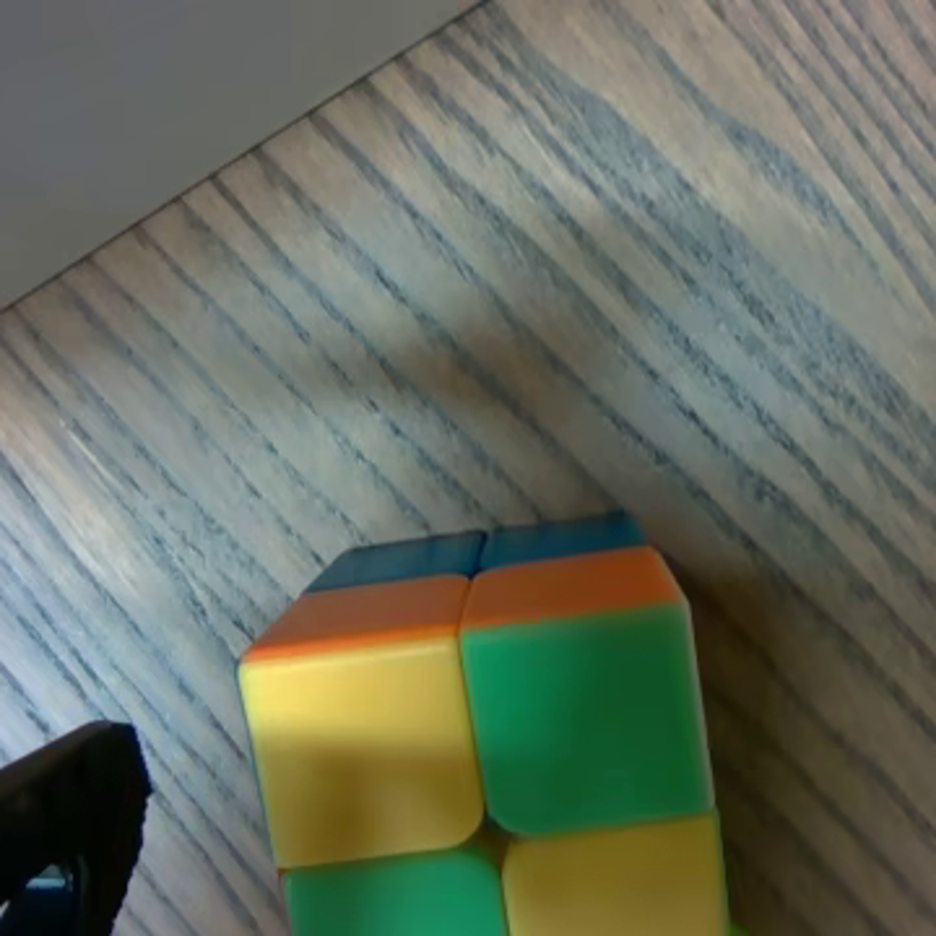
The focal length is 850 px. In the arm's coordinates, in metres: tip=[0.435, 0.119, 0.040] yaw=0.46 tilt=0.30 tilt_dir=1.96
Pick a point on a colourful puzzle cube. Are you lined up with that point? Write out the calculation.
Colourful puzzle cube: pixel (469, 677)
Where the gripper would land: (531, 774)
Offset right in the picture ≈ -0.007 m
Offset up in the picture ≈ 0.012 m
Picture right, in the arm's axes = (cos(yaw), sin(yaw)) = (cos(0.46), sin(0.46)) = (0.896, 0.444)
Picture up, in the arm's axes = (-sin(yaw), cos(yaw)) = (-0.444, 0.896)
Move = offset right × picture right + offset up × picture up = -0.007 × (0.896, 0.444) + 0.012 × (-0.444, 0.896) = (-0.012, 0.008) m
New position = tip + move = (0.435, 0.119) + (-0.012, 0.008) = (0.423, 0.127) m
Length of the move = √((-0.012)² + 0.008²) = 0.014 m
Lined up (within 0.02 m)? 0.014 < 0.02, so yes
